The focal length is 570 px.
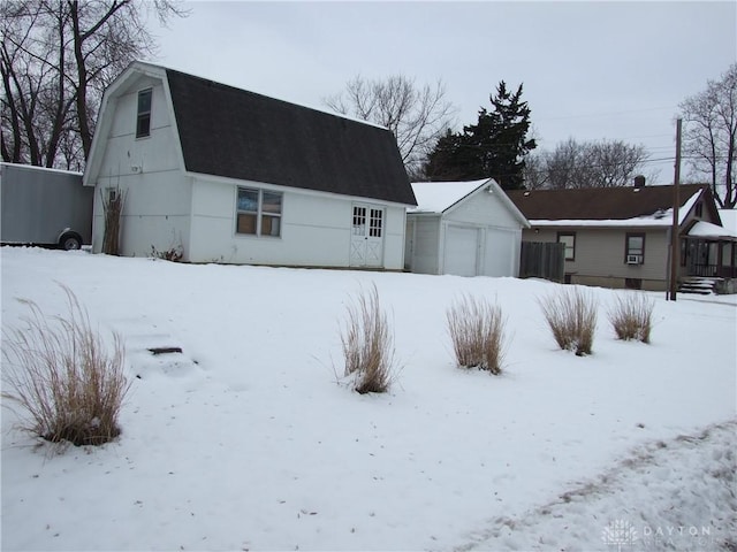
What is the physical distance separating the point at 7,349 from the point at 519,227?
2312 centimetres

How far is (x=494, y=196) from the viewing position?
24.4m

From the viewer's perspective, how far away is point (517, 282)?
1900 centimetres

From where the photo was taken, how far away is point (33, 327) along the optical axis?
6.45 meters

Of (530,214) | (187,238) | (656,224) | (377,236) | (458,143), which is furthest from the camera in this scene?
(458,143)

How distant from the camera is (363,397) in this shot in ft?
19.4

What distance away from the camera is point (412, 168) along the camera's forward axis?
46.2m

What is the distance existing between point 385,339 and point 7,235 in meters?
16.3

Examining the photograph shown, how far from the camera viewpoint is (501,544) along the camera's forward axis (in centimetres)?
349

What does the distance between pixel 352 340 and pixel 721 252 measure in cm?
3259

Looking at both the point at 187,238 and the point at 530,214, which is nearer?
the point at 187,238

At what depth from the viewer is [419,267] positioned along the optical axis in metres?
22.6

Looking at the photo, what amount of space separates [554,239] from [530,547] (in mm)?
29662

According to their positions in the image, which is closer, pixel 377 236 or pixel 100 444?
pixel 100 444

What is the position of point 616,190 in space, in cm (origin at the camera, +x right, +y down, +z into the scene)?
(1394, -482, 3195)

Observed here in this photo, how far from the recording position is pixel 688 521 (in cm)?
429

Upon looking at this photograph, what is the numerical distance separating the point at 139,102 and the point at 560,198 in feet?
80.5

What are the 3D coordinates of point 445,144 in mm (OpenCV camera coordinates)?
(6083, -10474, 45188)

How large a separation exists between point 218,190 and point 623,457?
12.6 m

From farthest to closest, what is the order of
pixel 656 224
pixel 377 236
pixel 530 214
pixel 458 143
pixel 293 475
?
1. pixel 458 143
2. pixel 530 214
3. pixel 656 224
4. pixel 377 236
5. pixel 293 475

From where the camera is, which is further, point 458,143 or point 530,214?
point 458,143

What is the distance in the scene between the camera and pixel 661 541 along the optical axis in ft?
13.1

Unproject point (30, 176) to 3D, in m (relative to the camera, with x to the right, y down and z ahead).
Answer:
(-10.81, -3.18, 18.19)
